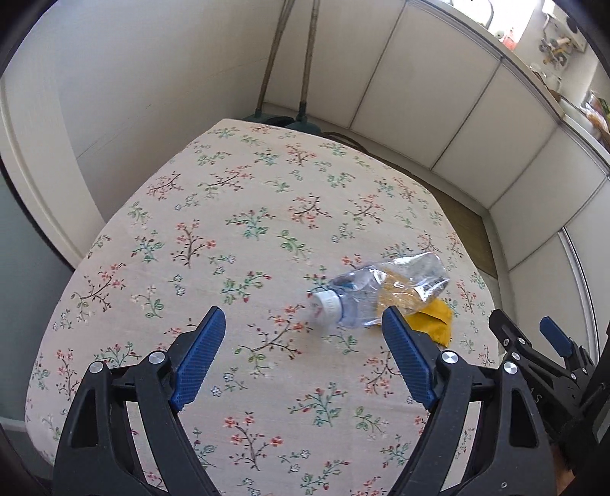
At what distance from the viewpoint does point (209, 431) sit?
14.7 centimetres

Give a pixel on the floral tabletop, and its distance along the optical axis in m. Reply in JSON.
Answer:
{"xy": [229, 229], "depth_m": 0.263}

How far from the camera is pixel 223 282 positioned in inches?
9.01

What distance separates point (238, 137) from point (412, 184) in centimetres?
33.8

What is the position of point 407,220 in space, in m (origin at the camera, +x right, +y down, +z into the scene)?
(0.165, -0.046, 0.351)

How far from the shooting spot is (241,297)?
0.226 m

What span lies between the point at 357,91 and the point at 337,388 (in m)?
0.920

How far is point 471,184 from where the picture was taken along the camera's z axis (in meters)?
0.861

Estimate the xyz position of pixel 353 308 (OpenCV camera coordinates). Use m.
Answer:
(0.046, 0.055, 0.212)

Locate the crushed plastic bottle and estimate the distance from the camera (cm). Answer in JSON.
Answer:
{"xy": [376, 294], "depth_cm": 23.8}

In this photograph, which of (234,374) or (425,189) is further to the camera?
(425,189)

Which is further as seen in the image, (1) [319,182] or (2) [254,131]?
(2) [254,131]

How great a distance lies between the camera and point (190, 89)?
1.366 feet

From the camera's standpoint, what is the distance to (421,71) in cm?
58.3

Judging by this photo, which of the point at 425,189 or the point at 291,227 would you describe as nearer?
the point at 291,227

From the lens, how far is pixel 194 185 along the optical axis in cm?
28.4

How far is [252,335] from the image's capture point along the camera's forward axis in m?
0.208

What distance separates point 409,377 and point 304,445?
0.159 m

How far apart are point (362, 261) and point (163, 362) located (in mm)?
256
